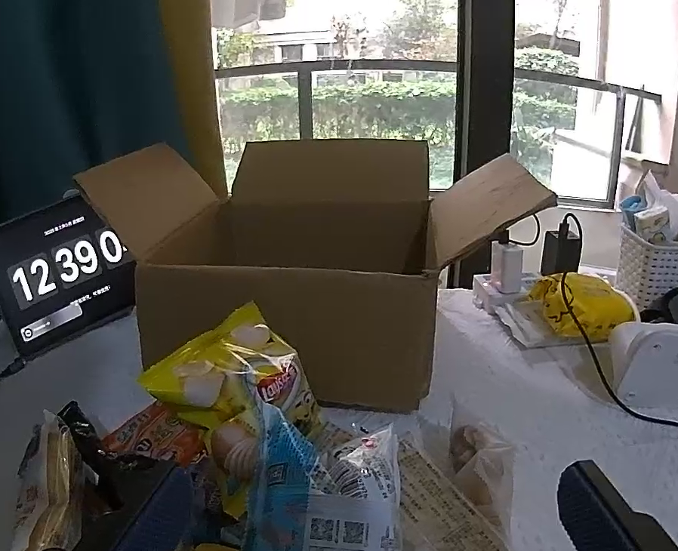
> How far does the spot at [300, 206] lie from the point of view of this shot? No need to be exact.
Its depth is about 60 cm.
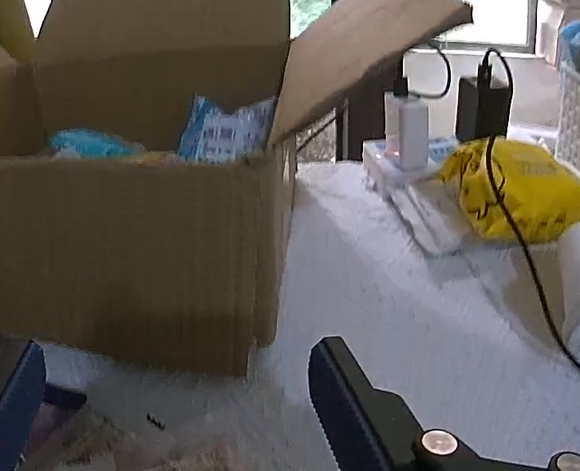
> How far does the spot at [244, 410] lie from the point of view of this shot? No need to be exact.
Its depth is about 25 cm.
